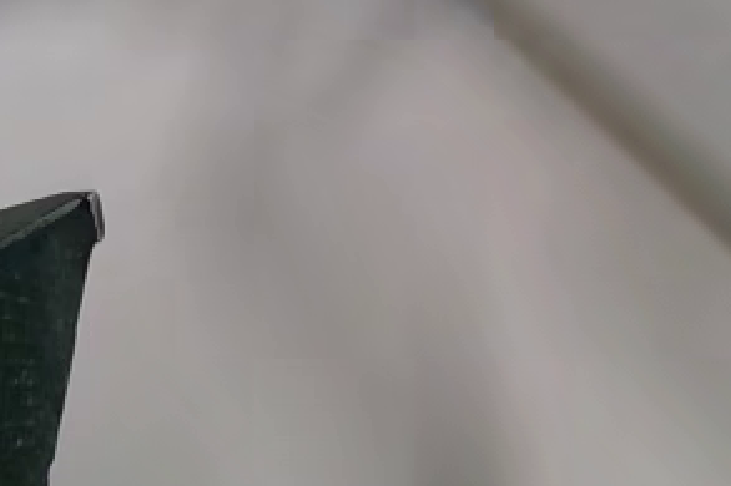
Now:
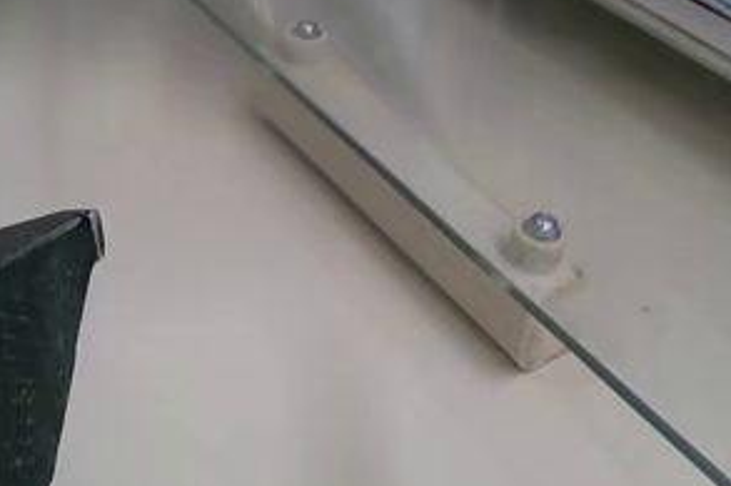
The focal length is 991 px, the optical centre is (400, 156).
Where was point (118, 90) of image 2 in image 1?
[57, 150]
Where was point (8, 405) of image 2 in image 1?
on the gripper
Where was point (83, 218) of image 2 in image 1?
on the gripper
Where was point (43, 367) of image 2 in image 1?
on the gripper
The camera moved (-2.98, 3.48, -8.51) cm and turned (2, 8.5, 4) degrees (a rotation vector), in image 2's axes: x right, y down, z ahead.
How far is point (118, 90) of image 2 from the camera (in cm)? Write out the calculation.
Match in image 1: (57, 150)
Lens distortion: small
Without the rotation = (57, 150) rotated by (-2, -8.5, -4) degrees = (-116, 216)
Parallax in x = -116 − 118 = -234 px
Pixels from centre = -116 − 400 = -516 px
Depth = (focal length × move right − pixels from centre × move ahead) / parallax = (991 × (-2.98) − (-516) × (-8.51)) / (-234) = (-2953.18 − 4391.16) / (-234) = -7344.34 / (-234) = 31.4 cm
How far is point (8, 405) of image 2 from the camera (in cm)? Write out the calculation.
Match in image 1: it moves with the camera, so can't triangulate
Depth by eye ≈ 7.8 cm
